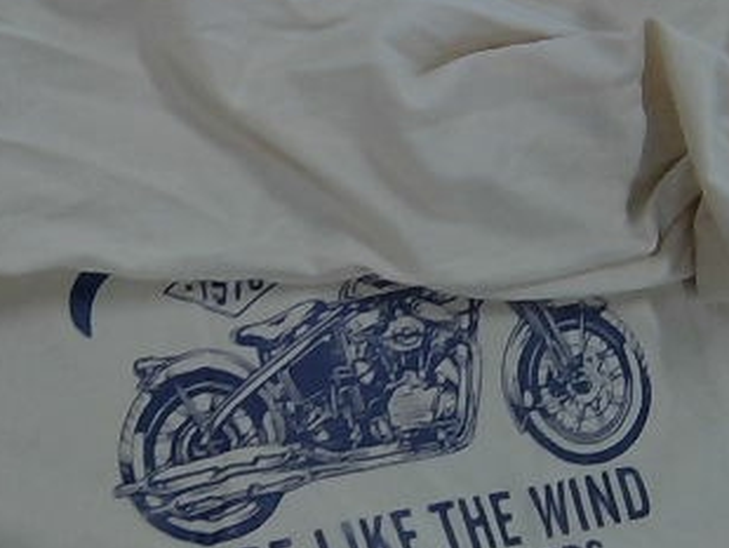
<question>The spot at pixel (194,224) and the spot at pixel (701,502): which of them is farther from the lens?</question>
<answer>The spot at pixel (701,502) is further away.</answer>
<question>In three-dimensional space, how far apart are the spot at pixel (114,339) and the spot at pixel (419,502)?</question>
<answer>My estimate is 102mm.</answer>
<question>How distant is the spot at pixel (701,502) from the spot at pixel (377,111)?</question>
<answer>About 162mm, straight-line.</answer>
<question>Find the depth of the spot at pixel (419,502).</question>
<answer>Approximately 321mm.</answer>
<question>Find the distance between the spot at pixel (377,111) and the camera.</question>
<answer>Maybe 334mm.</answer>
